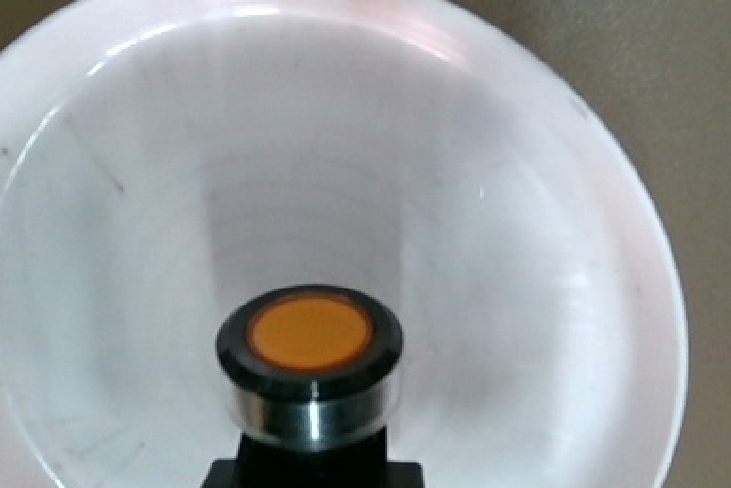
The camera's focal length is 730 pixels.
**For this image, determine the depth of the cap face-on at (x=308, y=352).**
About 0.13 m.

**Report the depth value at the plate at (x=220, y=133).**
About 0.17 m.

**Quick check: width of the cap face-on at (x=308, y=352)?**
About 0.03 m.

**distance the plate at (x=220, y=133) and the cap face-on at (x=308, y=352)**
About 0.06 m.

